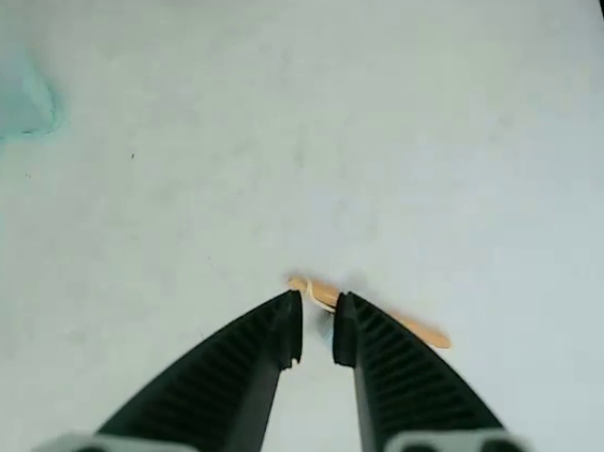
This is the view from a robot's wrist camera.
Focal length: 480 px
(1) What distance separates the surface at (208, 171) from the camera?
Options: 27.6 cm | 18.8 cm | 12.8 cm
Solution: 27.6 cm
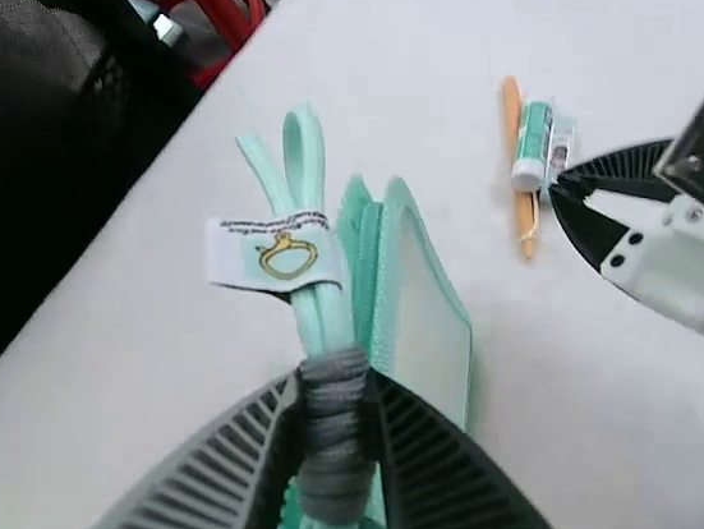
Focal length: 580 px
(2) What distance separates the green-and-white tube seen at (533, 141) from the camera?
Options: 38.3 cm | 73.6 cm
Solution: 38.3 cm
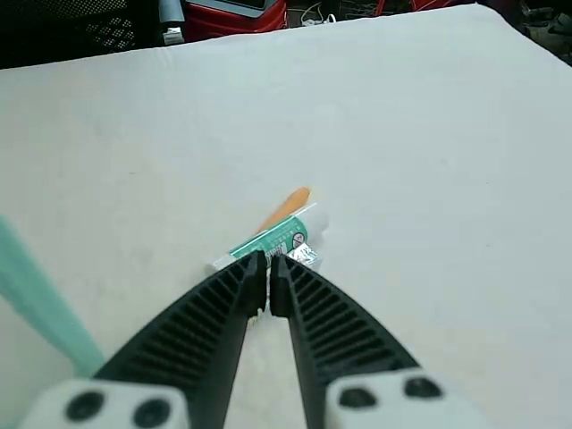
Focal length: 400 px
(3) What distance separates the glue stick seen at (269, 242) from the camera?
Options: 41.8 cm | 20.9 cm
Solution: 20.9 cm
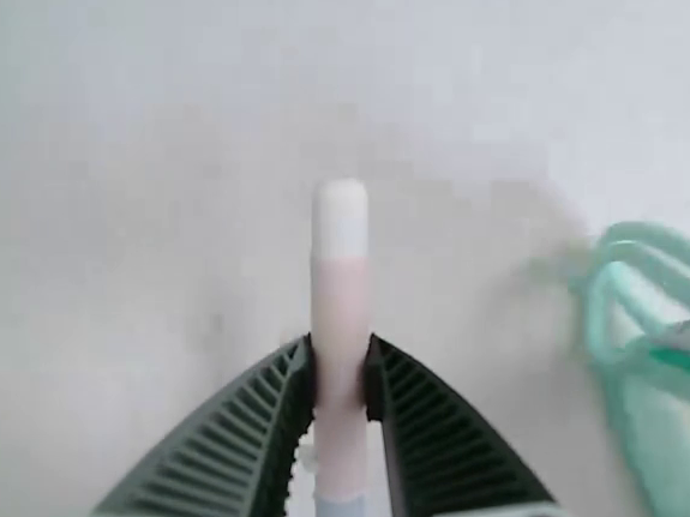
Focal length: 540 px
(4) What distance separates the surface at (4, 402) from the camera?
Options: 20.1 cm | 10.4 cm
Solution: 20.1 cm
